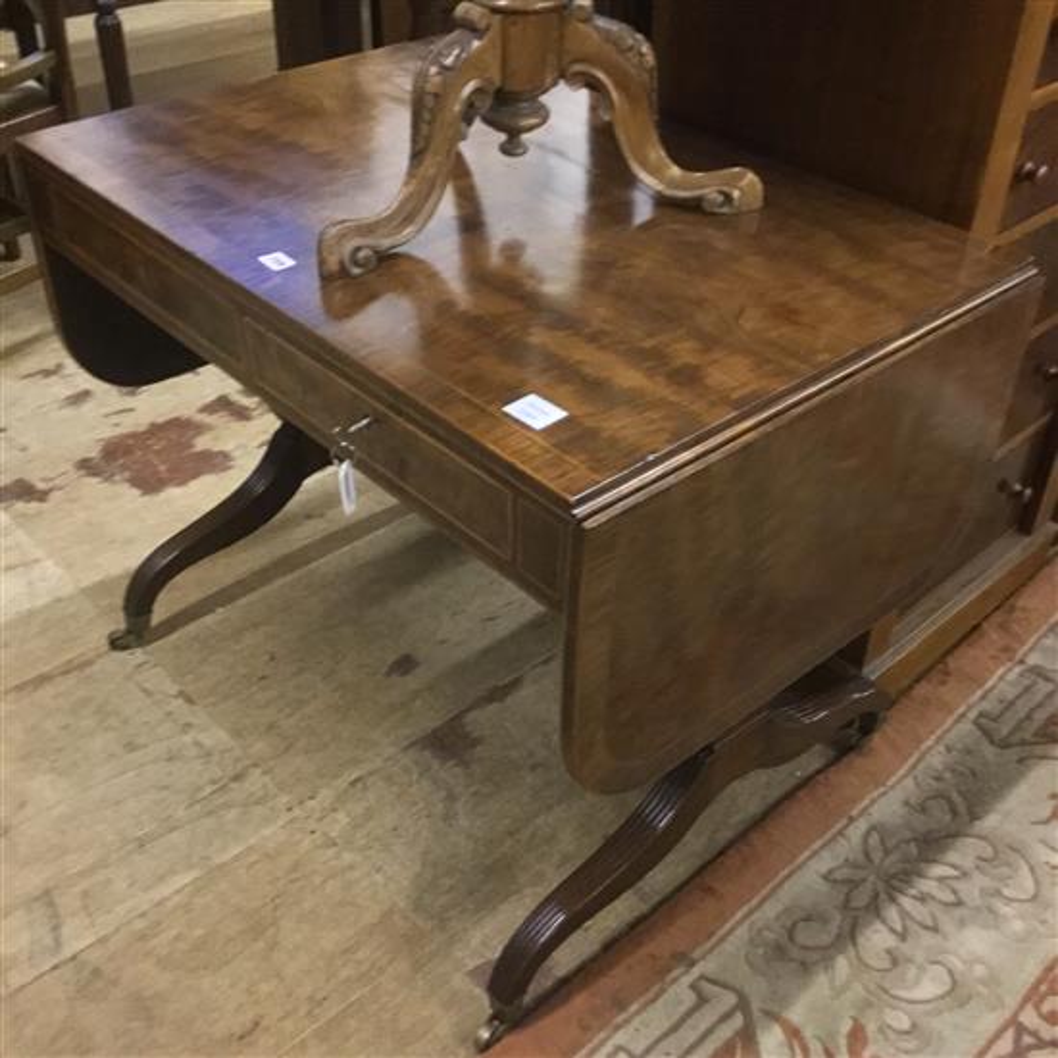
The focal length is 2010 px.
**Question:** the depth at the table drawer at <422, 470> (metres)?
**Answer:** ~1.78m

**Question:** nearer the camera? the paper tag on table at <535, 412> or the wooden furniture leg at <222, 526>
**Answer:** the paper tag on table

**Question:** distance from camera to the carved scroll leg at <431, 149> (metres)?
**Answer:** ~1.90m

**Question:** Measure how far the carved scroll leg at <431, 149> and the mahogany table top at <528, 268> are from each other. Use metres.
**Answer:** ~0.15m

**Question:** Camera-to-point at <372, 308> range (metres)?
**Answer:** ~1.86m

